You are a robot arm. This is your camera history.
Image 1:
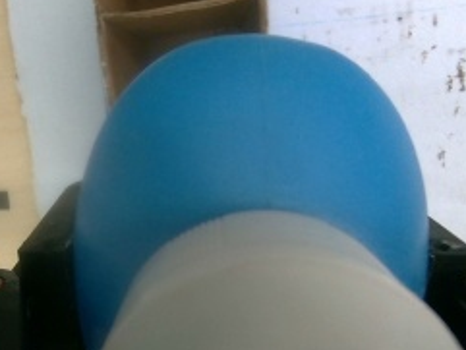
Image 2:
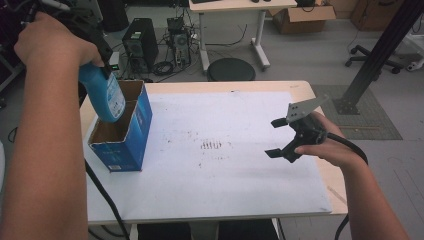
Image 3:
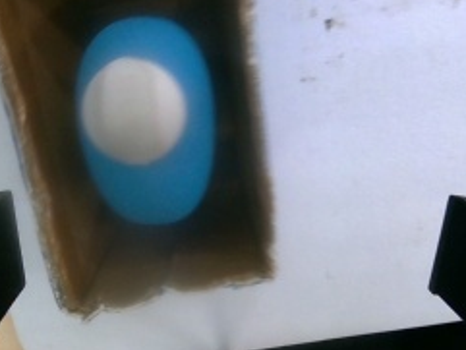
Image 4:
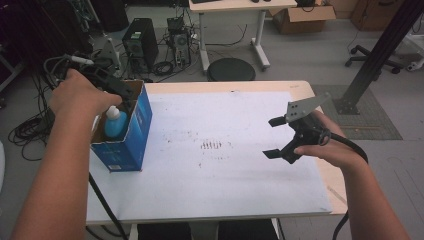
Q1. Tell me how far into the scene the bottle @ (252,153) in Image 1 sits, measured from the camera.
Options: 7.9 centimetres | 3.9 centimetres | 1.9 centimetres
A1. 7.9 centimetres

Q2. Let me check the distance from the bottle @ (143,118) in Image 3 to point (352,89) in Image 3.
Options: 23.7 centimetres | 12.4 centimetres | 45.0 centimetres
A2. 23.7 centimetres

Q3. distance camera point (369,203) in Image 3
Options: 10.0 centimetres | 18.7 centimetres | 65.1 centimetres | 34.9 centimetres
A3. 34.9 centimetres

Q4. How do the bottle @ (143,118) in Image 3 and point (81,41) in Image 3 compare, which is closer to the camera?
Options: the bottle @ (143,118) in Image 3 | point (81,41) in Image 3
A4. the bottle @ (143,118) in Image 3

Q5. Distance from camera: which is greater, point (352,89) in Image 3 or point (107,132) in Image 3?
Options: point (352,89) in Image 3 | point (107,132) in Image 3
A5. point (352,89) in Image 3

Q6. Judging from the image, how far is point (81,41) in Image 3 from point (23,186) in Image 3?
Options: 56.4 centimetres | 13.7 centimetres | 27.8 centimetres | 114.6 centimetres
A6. 13.7 centimetres

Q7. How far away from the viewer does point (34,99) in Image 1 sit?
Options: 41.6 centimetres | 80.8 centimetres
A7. 41.6 centimetres

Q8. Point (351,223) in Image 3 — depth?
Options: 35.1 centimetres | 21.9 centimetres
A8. 35.1 centimetres

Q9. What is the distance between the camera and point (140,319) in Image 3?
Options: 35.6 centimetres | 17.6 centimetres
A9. 35.6 centimetres

